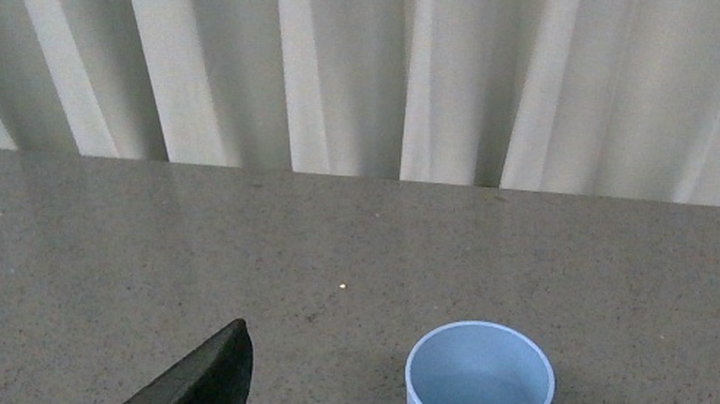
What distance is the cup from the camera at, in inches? 14.2 inches
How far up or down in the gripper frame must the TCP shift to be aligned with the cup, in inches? down 7.8 inches
